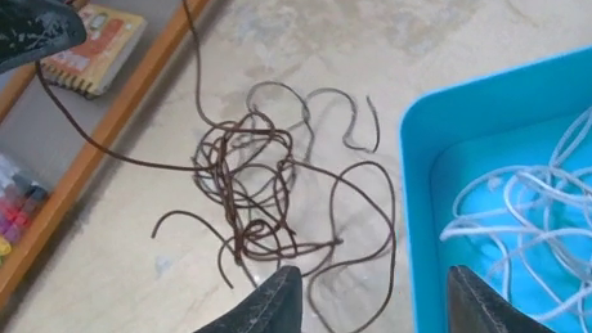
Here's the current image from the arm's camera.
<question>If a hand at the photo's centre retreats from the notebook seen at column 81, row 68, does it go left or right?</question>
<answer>right</answer>
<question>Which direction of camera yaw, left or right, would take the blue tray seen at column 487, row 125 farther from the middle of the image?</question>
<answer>left</answer>
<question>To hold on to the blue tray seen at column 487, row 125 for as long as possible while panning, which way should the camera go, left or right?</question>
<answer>right</answer>
